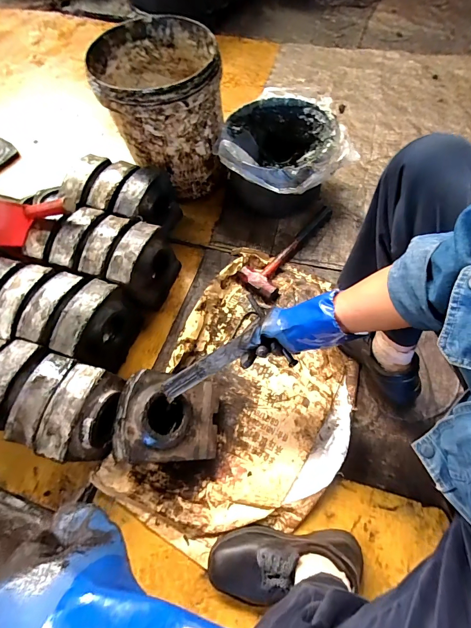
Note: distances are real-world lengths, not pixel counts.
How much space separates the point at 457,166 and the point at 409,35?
1004mm

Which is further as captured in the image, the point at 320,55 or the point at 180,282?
the point at 320,55

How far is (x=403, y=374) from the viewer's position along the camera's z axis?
23.89 inches

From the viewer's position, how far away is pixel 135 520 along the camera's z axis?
0.680 m

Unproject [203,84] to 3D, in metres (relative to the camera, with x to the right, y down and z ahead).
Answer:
(-0.064, -0.496, 0.686)

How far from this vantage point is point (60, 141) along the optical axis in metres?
1.107

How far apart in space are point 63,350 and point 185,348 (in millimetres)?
236

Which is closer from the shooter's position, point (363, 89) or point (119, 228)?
point (119, 228)

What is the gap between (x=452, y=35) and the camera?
0.950 meters

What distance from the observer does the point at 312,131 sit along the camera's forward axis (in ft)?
2.670

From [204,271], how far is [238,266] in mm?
98

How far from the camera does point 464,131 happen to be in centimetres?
87.6

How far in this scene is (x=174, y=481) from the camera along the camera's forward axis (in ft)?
2.247

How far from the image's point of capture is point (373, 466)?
2.149 feet

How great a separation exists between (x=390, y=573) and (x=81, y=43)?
181.1cm

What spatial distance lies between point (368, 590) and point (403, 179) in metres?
0.685

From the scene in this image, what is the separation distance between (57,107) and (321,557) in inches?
57.21

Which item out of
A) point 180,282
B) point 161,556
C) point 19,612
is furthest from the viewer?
point 180,282

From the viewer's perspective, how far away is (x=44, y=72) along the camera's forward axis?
1.220 metres

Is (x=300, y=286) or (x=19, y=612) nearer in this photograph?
(x=19, y=612)

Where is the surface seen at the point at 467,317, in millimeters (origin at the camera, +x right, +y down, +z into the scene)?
(187, 2, 247)

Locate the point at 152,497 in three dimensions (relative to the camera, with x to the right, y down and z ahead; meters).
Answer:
(-0.148, 0.339, 0.664)

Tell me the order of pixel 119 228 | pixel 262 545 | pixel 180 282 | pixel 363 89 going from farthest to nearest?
pixel 363 89, pixel 180 282, pixel 119 228, pixel 262 545
